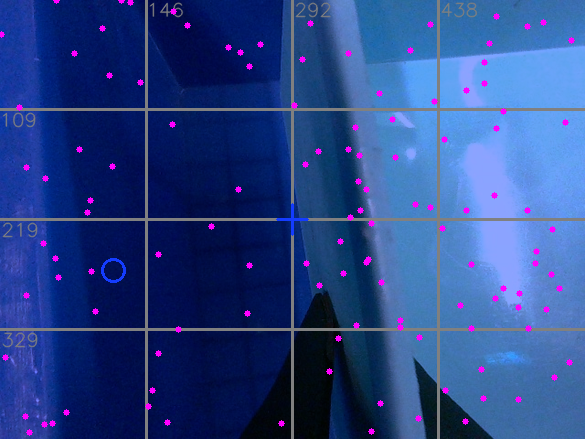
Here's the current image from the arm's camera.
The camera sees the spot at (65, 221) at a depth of ten centimetres.
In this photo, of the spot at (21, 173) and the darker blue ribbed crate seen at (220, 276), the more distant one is the darker blue ribbed crate seen at (220, 276).
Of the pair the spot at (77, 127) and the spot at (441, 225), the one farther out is the spot at (441, 225).
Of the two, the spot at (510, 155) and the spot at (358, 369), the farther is the spot at (510, 155).
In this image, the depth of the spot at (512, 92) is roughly sixteen centimetres.
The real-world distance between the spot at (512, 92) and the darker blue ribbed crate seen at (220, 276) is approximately eighteen centimetres.
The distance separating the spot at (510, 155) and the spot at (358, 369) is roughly thirteen centimetres.
